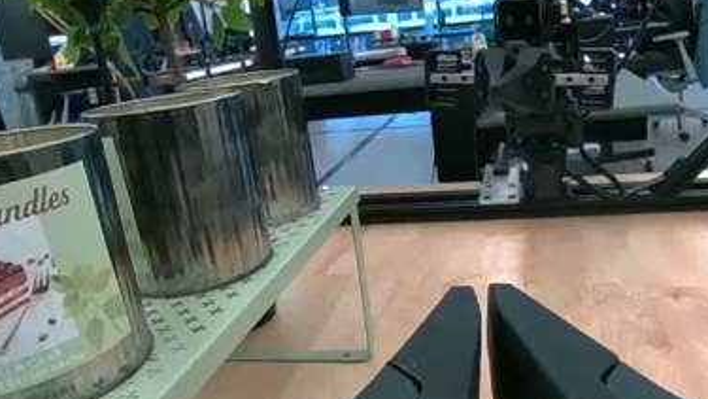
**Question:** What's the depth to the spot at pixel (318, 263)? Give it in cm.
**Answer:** 68.7

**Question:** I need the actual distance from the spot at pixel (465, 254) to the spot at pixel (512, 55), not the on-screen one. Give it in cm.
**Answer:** 21.5

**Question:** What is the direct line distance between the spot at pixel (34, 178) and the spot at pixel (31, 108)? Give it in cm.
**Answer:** 417.4

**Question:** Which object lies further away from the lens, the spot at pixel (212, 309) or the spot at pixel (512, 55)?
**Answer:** spot at pixel (512, 55)

